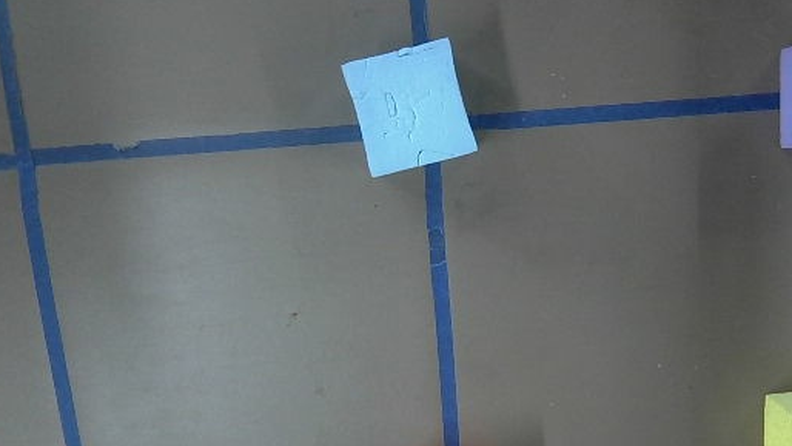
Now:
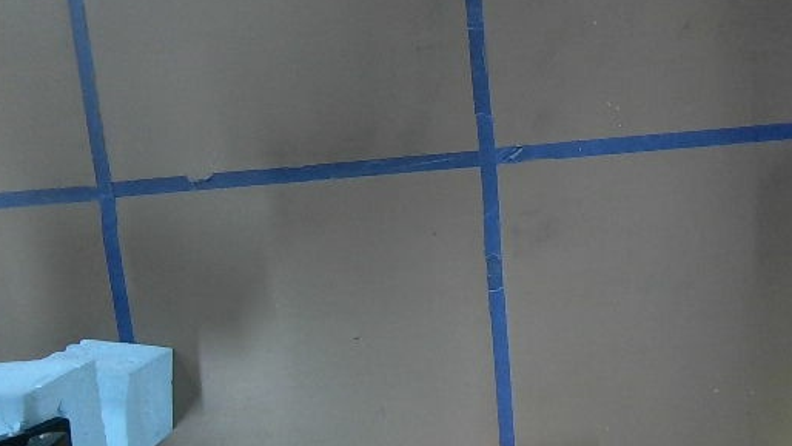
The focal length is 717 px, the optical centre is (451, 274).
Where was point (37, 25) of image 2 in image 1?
out of view
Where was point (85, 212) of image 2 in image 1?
[3, 181]
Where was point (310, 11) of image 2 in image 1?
out of view
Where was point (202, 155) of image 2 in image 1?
[128, 121]
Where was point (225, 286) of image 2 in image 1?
[155, 260]
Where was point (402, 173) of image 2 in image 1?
[341, 143]
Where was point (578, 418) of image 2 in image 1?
[522, 395]
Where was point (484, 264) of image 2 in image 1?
[426, 238]
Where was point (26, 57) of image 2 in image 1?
out of view
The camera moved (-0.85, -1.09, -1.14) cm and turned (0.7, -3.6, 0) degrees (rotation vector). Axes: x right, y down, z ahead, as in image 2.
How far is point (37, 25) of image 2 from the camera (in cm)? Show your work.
Same point in image 1: out of view, so can't triangulate
Estimated depth ≈ 44.4 cm
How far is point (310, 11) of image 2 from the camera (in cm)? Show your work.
Same point in image 1: out of view, so can't triangulate
Estimated depth ≈ 43.5 cm
